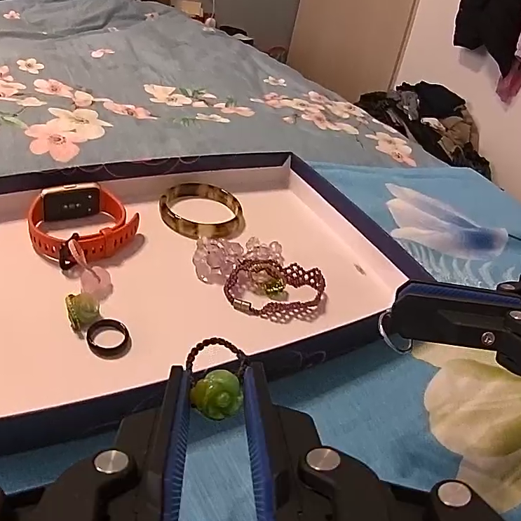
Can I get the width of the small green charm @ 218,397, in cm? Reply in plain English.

The small green charm @ 218,397 is roughly 1.5 cm across.

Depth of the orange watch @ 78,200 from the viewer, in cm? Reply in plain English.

The orange watch @ 78,200 has a depth from the camera of 28.3 cm.

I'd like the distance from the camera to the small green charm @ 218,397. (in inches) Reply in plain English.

Measured from the camera, the small green charm @ 218,397 is 4.8 in away.

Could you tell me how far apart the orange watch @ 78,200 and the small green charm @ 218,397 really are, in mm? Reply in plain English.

The real-world distance between the orange watch @ 78,200 and the small green charm @ 218,397 is approximately 205 mm.

